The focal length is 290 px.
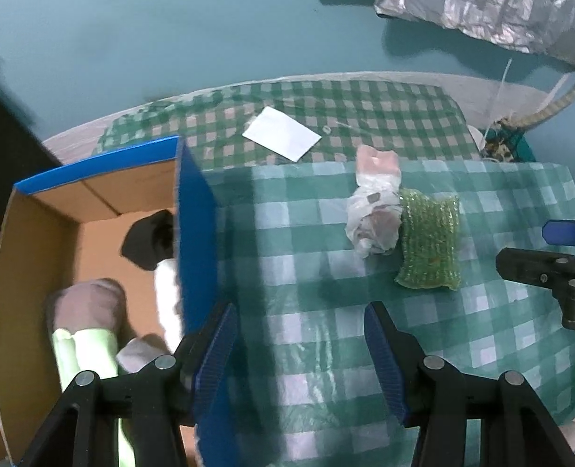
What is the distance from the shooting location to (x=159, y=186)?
0.886 ft

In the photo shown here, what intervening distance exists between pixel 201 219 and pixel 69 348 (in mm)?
204

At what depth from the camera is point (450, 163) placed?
1.065ft

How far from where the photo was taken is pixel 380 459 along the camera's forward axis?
20.8cm

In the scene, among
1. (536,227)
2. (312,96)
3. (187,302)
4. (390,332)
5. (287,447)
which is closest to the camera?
(390,332)

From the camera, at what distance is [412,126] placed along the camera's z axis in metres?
0.766

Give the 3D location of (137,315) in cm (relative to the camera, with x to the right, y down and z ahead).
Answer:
(-16.0, 8.7, 26.9)

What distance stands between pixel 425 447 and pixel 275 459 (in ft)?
0.794

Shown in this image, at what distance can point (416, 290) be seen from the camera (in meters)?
0.271

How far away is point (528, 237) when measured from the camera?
28.4 cm

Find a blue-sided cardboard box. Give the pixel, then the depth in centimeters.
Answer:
(194, 253), 21.2 centimeters

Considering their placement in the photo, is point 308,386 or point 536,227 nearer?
point 308,386

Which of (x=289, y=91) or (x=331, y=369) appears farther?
(x=289, y=91)

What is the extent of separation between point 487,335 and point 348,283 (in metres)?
0.173

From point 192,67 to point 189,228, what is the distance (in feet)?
2.297

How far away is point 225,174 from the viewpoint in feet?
1.073

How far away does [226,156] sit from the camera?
29.77 inches

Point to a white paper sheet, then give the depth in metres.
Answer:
[281, 139], 0.740 metres

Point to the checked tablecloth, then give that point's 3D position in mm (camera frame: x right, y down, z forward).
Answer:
(323, 361), at (33, 120, 250)

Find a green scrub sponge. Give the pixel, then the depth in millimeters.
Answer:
(429, 240), 275 millimeters

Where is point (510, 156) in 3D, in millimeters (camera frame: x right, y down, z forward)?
(1054, -364, 1033)
